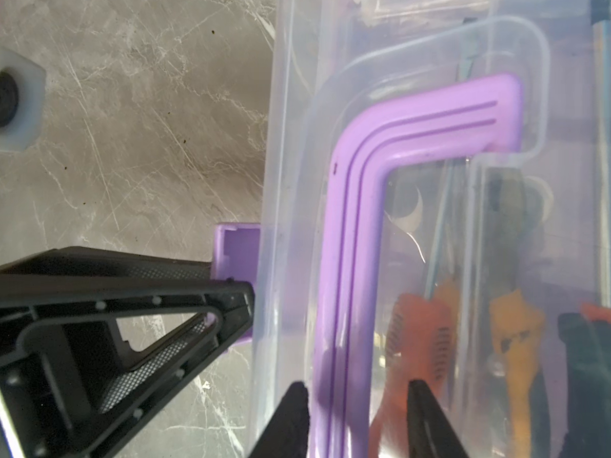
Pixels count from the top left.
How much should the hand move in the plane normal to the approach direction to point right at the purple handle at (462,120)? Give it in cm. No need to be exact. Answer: Go 3 cm to the right and 6 cm up.
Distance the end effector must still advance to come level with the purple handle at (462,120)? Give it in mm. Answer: Still 28 mm.
